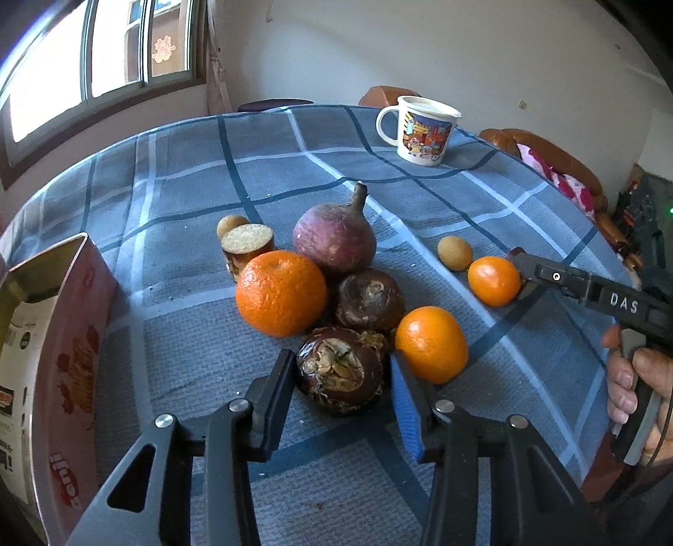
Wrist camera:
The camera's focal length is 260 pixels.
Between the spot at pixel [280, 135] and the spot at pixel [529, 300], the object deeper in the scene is the spot at pixel [280, 135].
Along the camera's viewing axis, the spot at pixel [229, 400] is 11 cm out.
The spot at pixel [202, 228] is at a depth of 19 cm.
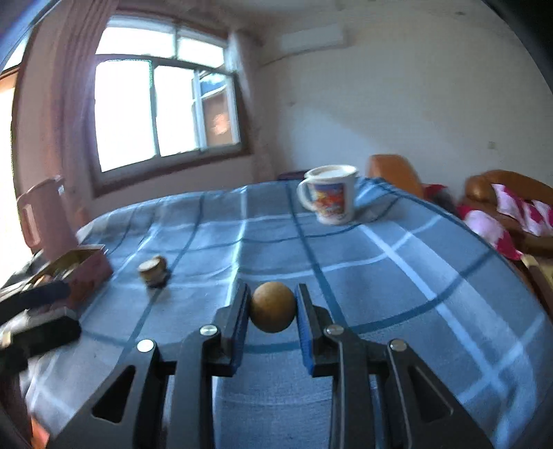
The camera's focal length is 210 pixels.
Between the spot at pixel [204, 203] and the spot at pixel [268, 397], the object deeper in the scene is the spot at pixel [204, 203].
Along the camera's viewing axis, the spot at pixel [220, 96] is 198 cm out.
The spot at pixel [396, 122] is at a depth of 178 cm.
